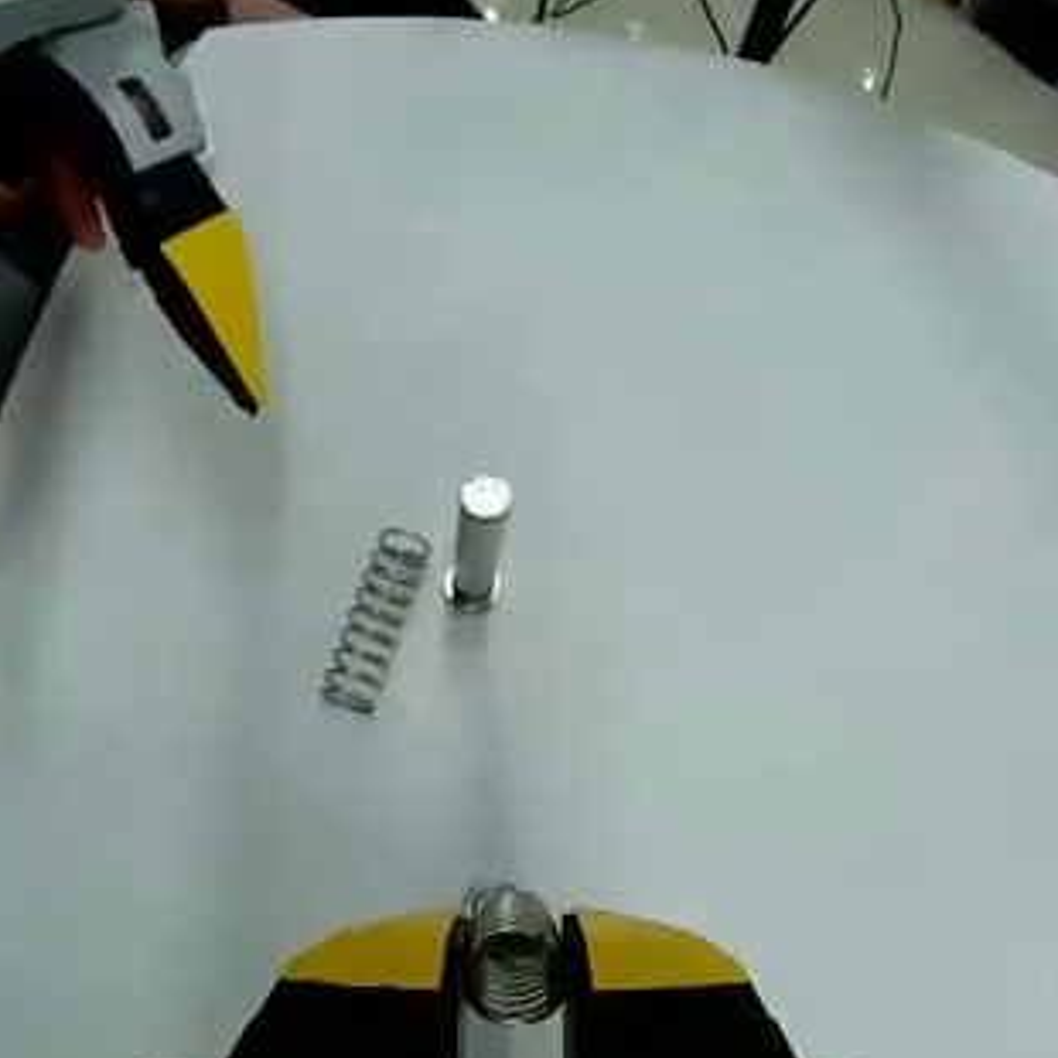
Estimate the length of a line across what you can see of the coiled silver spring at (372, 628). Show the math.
Real span ≈ 5.7 cm
Edges: (343, 708), (409, 532)
Span in the image = √((409 - 343)² + (708 - 532)²) = 188 px
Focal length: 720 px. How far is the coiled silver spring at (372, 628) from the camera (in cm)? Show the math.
Depth = focal length · real span / span in the image = 720 · 5.7 / 188 = 21.8 cm
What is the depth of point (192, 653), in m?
0.200
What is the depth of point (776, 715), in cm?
20.8
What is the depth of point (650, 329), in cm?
25.9
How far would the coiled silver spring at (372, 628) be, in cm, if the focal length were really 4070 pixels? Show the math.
Depth = focal length · real span / span in the image = 4070 · 5.7 / 188 = 123.4 cm
